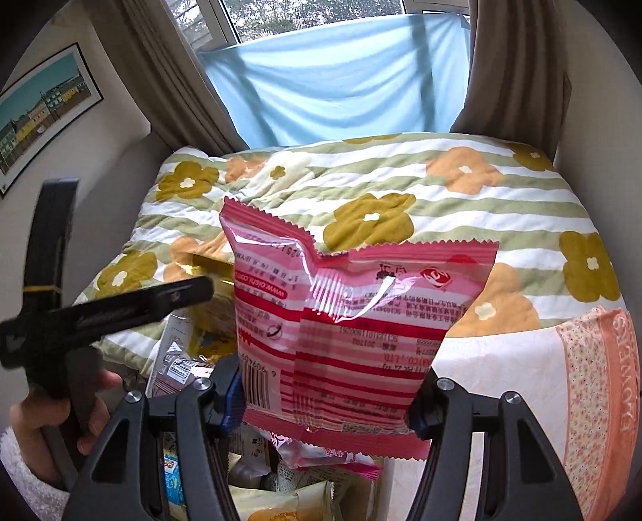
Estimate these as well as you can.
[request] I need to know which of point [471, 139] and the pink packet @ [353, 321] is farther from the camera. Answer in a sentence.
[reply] It's point [471, 139].
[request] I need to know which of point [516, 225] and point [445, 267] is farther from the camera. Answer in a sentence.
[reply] It's point [516, 225].
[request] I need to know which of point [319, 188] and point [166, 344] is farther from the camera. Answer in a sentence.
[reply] It's point [319, 188].
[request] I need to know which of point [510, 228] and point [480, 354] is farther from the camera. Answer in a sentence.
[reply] It's point [510, 228].
